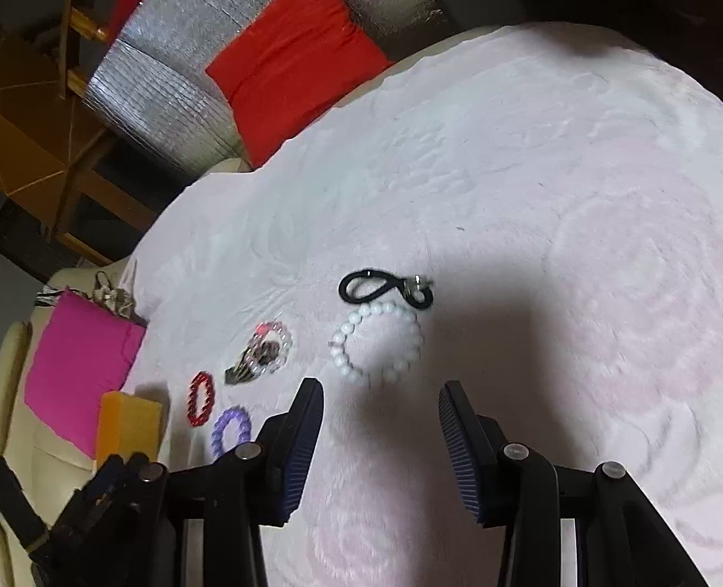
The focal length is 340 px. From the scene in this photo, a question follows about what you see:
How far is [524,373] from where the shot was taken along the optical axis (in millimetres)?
152

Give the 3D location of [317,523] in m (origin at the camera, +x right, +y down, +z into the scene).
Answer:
(-0.029, 0.145, 0.178)

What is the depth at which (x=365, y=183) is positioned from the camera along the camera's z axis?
0.320 metres

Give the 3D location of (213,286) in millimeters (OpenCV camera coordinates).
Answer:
(-212, -10, 452)

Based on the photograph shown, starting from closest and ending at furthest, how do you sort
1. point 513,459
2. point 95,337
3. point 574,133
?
point 513,459, point 574,133, point 95,337

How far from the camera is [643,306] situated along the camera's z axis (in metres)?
0.124

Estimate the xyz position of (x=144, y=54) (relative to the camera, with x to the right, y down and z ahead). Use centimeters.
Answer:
(-65.6, -71.1, 65.7)

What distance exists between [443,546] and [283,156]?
0.580 meters

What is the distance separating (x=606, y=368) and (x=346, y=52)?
2.410 feet

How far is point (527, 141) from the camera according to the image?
0.215m

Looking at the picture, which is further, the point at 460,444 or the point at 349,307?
the point at 349,307

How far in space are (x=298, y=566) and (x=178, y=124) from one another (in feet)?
3.850

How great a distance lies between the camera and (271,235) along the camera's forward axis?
1.300 feet

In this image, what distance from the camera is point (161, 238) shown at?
71.6cm

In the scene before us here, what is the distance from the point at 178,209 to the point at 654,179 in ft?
2.751

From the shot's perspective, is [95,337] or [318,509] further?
[95,337]

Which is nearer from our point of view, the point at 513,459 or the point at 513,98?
the point at 513,459

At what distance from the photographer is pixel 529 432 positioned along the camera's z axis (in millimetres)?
137

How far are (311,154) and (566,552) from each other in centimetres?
50.2

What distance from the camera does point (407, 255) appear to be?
24.1 centimetres

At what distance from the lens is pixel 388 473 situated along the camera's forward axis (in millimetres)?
171

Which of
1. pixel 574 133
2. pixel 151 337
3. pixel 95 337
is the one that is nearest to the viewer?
pixel 574 133

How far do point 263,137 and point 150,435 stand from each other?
0.660m
